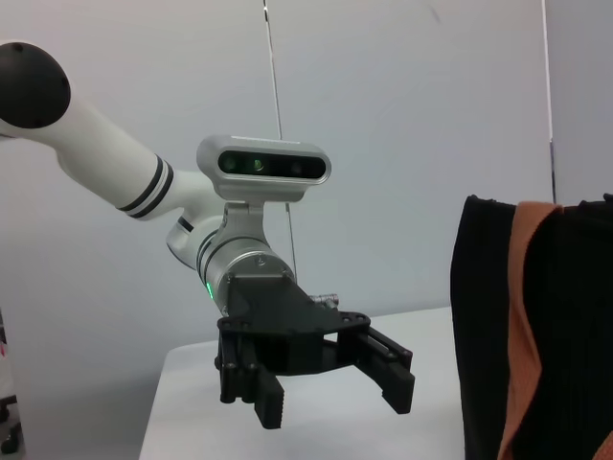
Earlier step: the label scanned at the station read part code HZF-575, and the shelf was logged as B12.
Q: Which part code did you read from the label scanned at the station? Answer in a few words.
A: Part code HZF-575
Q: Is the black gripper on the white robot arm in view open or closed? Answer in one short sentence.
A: The black gripper is open.
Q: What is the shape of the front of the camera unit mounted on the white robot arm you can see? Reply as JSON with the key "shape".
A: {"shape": "rounded rectangle"}
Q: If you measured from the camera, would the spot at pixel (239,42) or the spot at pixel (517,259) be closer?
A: The spot at pixel (517,259).
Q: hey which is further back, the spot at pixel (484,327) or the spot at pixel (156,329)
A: The spot at pixel (156,329).
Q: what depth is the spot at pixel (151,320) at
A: 80.3 centimeters.
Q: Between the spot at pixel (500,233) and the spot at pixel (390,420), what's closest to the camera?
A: The spot at pixel (500,233).
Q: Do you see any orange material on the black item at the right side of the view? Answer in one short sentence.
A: Yes, there is orange material on the black item.
